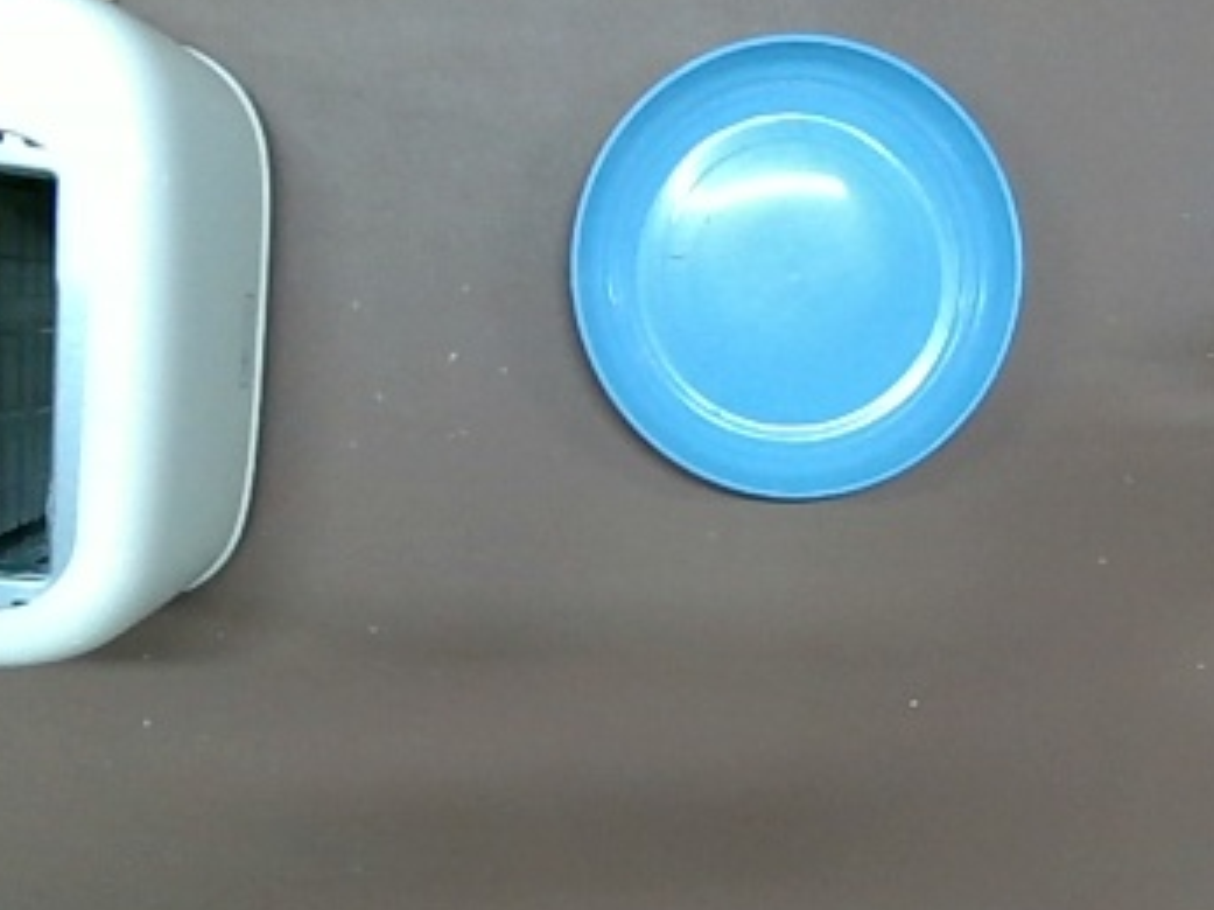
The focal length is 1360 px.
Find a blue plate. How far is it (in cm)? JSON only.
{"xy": [795, 218], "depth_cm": 60.2}
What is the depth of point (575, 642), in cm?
63.0
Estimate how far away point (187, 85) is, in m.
0.46
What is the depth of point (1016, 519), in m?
0.65
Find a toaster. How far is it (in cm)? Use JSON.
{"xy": [82, 166], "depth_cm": 41.8}
